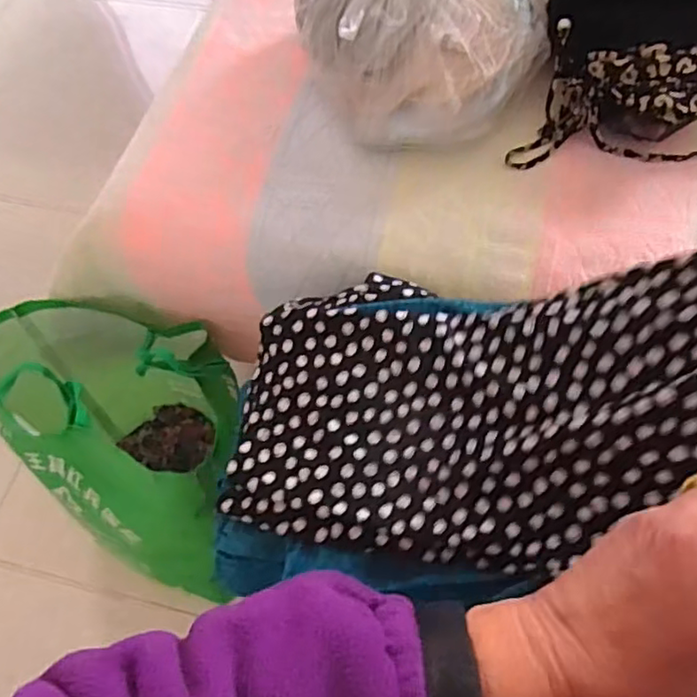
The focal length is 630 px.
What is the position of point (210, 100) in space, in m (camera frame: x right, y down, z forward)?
(-0.138, -0.250, 0.648)

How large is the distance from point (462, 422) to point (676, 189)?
11.82 inches

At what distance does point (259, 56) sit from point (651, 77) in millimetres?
394

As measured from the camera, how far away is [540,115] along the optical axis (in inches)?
21.61

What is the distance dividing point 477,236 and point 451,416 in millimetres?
193

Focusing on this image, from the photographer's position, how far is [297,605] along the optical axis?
0.827ft

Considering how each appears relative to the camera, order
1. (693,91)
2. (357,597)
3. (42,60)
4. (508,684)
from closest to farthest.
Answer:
(508,684)
(357,597)
(693,91)
(42,60)

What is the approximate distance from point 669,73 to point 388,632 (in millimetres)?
476

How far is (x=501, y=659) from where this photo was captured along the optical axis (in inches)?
9.52

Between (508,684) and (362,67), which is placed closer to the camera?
(508,684)

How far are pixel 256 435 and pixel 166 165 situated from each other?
0.312 metres

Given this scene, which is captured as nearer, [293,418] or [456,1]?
[293,418]

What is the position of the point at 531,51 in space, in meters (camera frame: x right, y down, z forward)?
(0.156, -0.252, 0.527)

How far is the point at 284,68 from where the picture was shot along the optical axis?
2.162 feet

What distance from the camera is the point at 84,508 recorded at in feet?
2.269

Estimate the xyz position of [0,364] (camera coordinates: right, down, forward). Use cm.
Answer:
(-36.3, 1.7, 68.1)

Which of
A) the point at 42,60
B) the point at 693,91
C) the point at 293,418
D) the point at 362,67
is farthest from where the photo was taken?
the point at 42,60

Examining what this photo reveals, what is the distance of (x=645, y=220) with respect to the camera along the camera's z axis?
1.681 ft

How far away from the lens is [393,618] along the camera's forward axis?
0.260 meters

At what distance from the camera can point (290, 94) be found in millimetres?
636

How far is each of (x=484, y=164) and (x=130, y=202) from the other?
33.2 cm

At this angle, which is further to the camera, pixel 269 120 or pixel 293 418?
pixel 269 120

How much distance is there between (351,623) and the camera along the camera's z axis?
24.7cm
